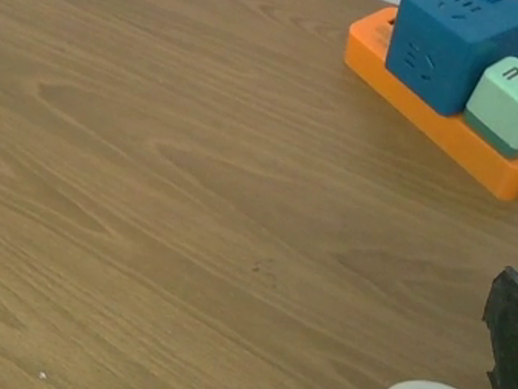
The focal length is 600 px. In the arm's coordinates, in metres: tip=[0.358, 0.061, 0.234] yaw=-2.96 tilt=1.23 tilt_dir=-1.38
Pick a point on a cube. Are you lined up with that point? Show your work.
Cube: pixel (458, 22)
Where the gripper would land if lowered straight down: below the image
Gap right in the image ~ 0.143 m
Gap up in the image ~ 0.229 m
Image right, in the arm's axes = (cos(yaw), sin(yaw)) = (cos(-2.96), sin(-2.96)) = (-0.984, -0.181)
Image up, in the arm's axes = (-sin(yaw), cos(yaw)) = (0.181, -0.984)
Move = gap right * image right + gap up * image up = 0.143 * (-0.984, -0.181) + 0.229 * (0.181, -0.984) = (-0.099, -0.251) m
New position = tip + move = (0.358, 0.061) + (-0.099, -0.251) = (0.259, -0.190) m
Length of the move = sqrt((-0.099)**2 + (-0.251)**2) = 0.270 m
Lined up (within 0.02 m)? 0.270 >= 0.02, so no
